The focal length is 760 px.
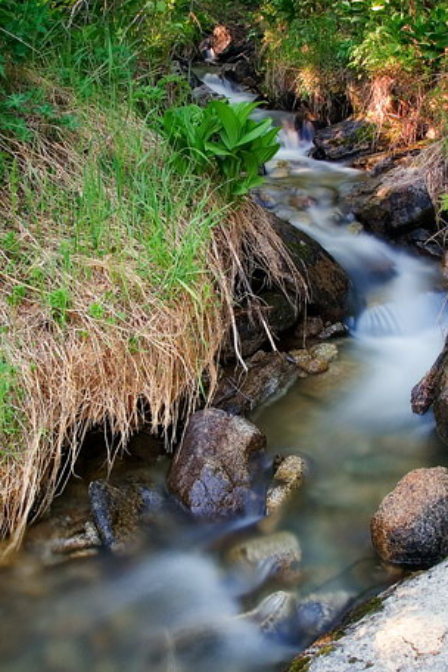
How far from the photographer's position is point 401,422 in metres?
3.77

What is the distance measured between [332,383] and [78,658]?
1.92 m

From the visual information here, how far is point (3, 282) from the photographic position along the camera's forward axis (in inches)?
139

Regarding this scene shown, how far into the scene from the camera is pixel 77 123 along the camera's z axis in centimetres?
412

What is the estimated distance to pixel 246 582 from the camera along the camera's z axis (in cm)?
302

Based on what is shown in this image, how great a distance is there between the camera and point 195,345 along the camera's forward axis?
3.60 metres

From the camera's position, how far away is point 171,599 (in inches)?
118

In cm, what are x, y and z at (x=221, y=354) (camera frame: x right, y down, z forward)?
(-1, 10, 398)

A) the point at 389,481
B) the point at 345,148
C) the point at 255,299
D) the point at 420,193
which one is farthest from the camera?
the point at 345,148

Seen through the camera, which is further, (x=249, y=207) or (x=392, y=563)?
(x=249, y=207)

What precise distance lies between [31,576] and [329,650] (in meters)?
1.28

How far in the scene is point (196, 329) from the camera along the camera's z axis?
11.9 feet

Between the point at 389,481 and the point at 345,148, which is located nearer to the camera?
the point at 389,481

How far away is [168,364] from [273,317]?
95cm

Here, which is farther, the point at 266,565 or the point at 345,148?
the point at 345,148

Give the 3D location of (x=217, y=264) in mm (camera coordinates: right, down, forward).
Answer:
(-32, -363, 3848)

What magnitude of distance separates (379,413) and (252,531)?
1004 millimetres

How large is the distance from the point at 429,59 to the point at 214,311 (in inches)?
123

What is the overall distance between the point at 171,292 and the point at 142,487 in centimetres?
89

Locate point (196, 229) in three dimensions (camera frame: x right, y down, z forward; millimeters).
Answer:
(-136, -540, 3835)

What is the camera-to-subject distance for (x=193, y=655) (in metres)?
2.78

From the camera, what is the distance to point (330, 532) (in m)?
3.16

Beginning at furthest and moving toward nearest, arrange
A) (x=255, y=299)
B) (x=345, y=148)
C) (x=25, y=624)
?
(x=345, y=148), (x=255, y=299), (x=25, y=624)
